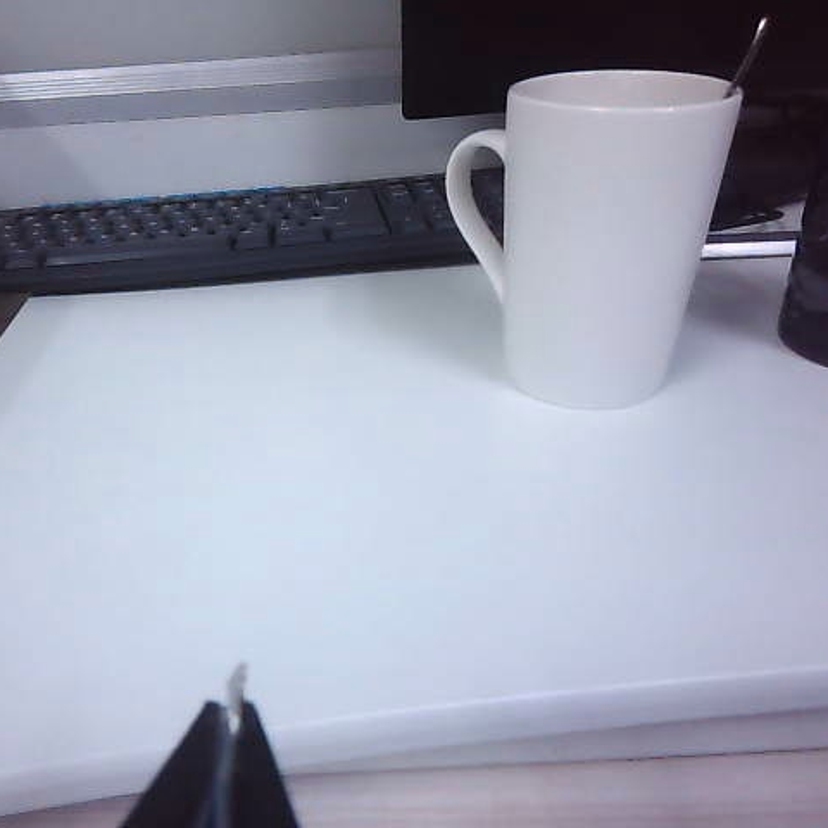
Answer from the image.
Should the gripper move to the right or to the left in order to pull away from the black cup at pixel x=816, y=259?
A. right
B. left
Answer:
B
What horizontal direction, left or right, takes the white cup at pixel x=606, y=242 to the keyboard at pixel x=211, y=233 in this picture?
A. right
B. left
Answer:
B
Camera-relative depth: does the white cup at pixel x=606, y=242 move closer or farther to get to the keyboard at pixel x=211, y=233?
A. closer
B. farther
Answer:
B
